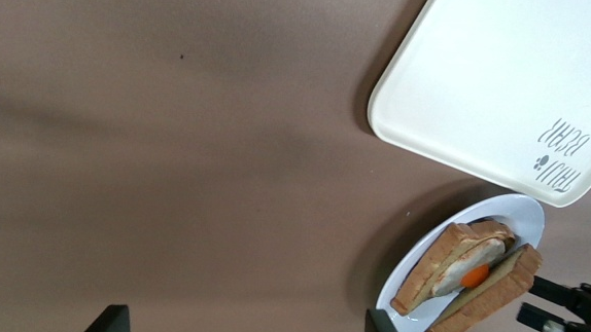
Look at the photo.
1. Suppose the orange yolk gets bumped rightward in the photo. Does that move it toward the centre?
no
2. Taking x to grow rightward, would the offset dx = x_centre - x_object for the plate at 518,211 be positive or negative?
negative
